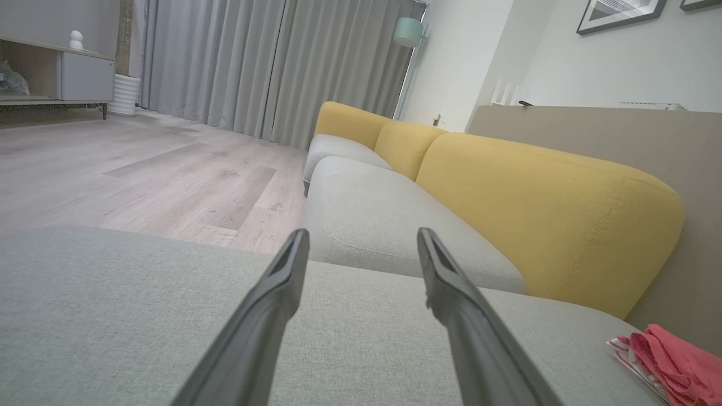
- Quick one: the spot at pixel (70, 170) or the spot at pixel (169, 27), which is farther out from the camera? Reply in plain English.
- The spot at pixel (169, 27), by depth.
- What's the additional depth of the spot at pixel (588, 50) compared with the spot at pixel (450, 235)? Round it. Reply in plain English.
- By about 0.6 meters.
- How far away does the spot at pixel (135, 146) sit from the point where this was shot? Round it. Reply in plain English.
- It's about 1.8 meters away.
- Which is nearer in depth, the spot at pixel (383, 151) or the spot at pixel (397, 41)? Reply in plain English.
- The closer one is the spot at pixel (383, 151).
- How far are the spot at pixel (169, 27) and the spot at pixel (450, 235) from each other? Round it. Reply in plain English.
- approx 3.8 meters
